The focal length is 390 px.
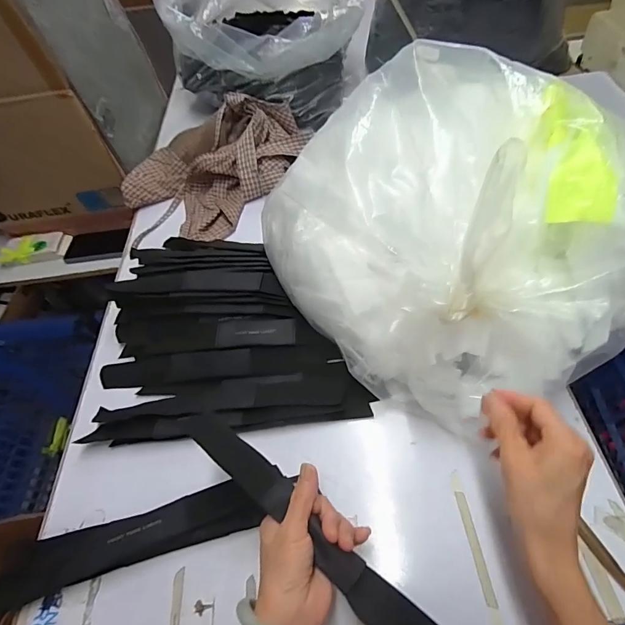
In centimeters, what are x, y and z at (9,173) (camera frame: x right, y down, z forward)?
(-53.9, -24.9, 77.4)

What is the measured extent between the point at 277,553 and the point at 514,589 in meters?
0.226

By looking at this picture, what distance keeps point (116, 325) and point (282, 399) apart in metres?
0.275

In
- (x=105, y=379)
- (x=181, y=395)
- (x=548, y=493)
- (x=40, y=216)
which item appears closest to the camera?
(x=548, y=493)

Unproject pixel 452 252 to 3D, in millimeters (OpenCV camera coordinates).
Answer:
(135, -57, 358)

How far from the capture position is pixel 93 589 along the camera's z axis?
40.8 centimetres

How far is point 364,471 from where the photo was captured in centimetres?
43.4

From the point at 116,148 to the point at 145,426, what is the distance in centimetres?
51.2

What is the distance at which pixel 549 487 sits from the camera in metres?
0.257

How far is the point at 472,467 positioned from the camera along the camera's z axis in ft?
1.332

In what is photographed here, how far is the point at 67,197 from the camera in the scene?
0.808 m

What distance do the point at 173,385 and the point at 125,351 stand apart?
112 mm

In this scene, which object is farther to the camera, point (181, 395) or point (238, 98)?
point (238, 98)

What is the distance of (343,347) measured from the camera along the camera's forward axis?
0.455 meters

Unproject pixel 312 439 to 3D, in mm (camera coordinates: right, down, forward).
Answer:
(3, 148, 451)

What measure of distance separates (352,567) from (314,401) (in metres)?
0.185

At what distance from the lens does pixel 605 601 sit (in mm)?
325

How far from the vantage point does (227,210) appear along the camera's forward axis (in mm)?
722

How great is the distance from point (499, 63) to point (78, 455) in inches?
23.88

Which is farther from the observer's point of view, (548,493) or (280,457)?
(280,457)

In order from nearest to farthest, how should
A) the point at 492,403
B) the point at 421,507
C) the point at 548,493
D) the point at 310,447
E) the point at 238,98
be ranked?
the point at 548,493, the point at 492,403, the point at 421,507, the point at 310,447, the point at 238,98

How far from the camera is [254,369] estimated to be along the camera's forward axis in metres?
0.518

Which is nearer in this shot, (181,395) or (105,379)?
(181,395)
